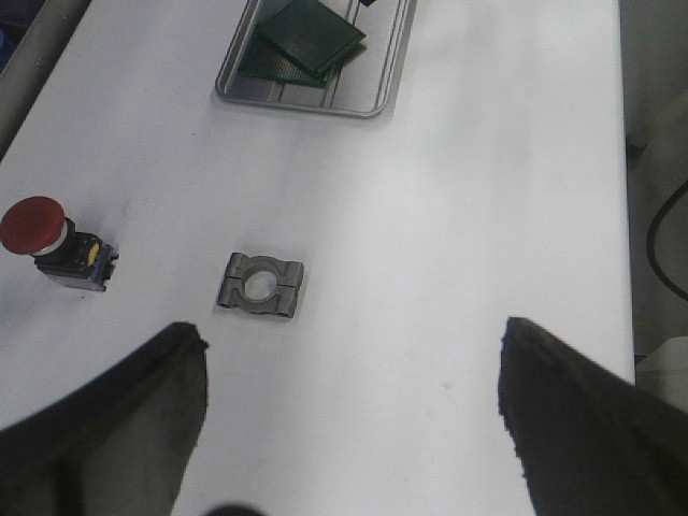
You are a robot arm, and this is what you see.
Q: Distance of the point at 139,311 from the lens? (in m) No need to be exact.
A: 0.37 meters.
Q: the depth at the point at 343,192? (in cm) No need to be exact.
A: 40 centimeters.
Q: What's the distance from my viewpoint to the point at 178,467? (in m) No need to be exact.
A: 0.10 meters.
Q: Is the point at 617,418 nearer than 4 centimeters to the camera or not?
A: No.
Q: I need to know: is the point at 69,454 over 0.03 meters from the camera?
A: Yes.
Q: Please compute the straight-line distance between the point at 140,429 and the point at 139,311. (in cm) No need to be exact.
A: 31 centimeters.
